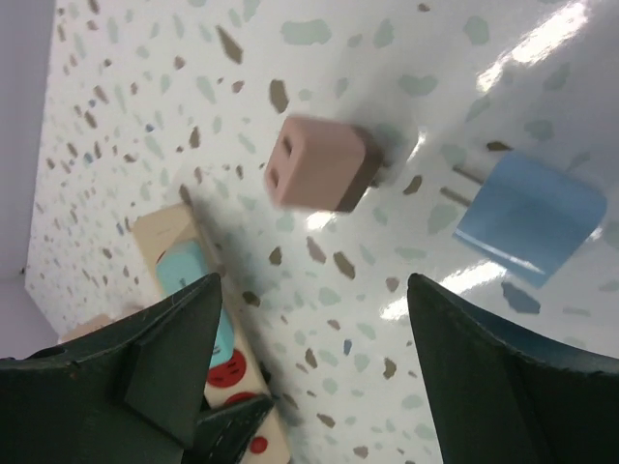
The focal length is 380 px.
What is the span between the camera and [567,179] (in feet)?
0.471

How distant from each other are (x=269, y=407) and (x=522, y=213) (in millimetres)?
258

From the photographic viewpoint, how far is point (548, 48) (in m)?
0.143

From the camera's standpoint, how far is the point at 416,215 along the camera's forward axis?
0.669 feet

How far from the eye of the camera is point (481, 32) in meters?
0.153

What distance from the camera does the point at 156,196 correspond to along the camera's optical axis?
1.145ft

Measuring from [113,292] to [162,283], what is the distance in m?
0.304

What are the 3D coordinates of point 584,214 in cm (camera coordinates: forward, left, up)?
(13.3, -9.5, 0.8)

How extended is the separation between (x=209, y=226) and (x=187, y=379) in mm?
221

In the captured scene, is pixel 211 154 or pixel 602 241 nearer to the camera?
pixel 602 241

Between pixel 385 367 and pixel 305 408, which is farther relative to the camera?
pixel 305 408

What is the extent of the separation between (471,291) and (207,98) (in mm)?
208

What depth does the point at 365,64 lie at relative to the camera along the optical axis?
186 millimetres

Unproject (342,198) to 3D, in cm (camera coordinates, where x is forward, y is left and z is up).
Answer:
(19.0, -1.3, 2.0)

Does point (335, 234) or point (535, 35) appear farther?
point (335, 234)

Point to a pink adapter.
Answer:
[315,165]

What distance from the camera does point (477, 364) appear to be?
0.278ft

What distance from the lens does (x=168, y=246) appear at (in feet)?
0.932

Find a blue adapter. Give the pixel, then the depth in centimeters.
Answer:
[526, 217], 14.6 centimeters
